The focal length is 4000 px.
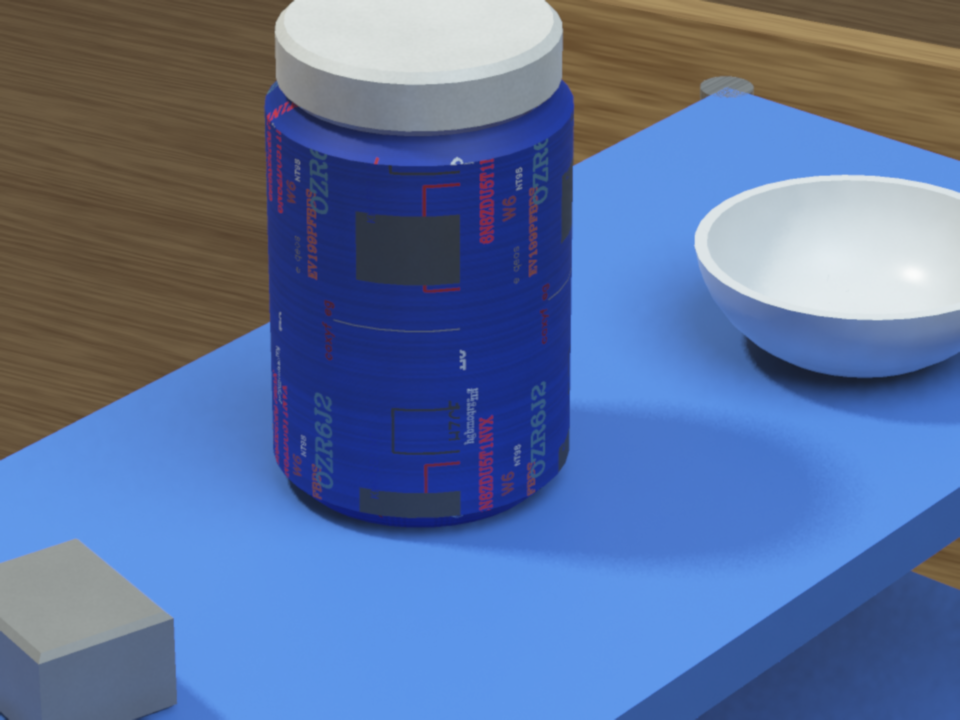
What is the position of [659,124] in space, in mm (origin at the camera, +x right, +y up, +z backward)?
(50, 65, -1110)

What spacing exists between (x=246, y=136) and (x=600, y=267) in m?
2.989

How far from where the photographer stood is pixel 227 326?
11.903ft

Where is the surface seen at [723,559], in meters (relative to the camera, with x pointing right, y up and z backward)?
(0.055, -0.045, -0.897)

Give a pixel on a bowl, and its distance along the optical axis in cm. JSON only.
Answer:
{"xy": [839, 270], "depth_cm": 101.2}

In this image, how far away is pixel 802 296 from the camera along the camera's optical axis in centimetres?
100.5

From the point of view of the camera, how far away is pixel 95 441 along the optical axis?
946 millimetres

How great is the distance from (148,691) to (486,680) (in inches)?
2.86

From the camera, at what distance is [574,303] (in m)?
1.011

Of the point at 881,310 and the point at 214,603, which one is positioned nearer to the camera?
the point at 214,603

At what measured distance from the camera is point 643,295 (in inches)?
39.97

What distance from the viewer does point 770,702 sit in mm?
1091

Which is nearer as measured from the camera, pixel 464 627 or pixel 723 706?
pixel 464 627

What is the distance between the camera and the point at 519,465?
0.905m

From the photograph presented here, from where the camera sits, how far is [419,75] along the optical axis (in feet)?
2.810

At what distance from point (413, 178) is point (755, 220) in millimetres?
166

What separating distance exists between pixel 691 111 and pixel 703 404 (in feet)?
0.572

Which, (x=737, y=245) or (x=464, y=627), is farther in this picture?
(x=737, y=245)
